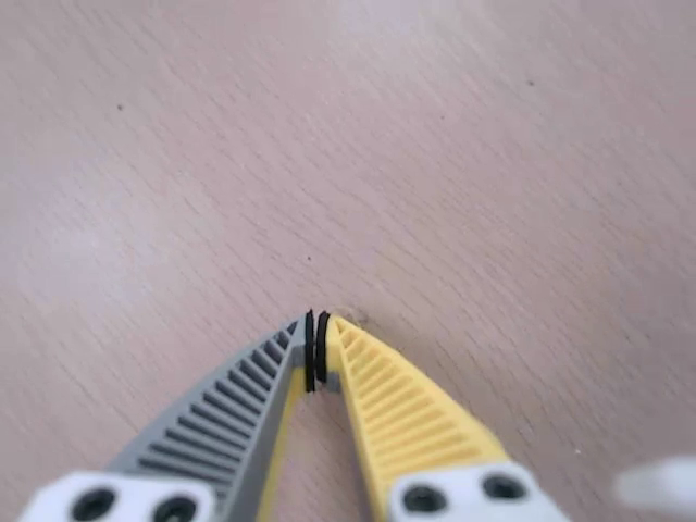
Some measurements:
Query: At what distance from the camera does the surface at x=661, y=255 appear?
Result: 5.3 inches
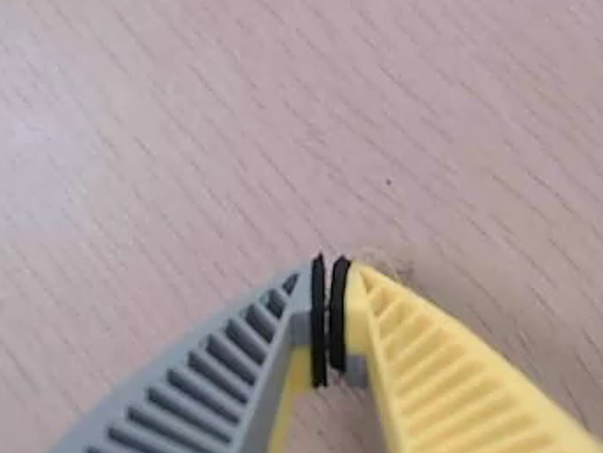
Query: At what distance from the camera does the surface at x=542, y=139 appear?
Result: 5.3 inches
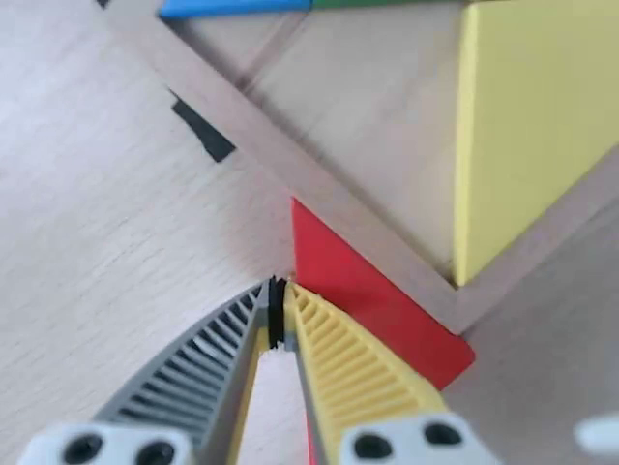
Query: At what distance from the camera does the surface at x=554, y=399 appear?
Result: 5.3 inches
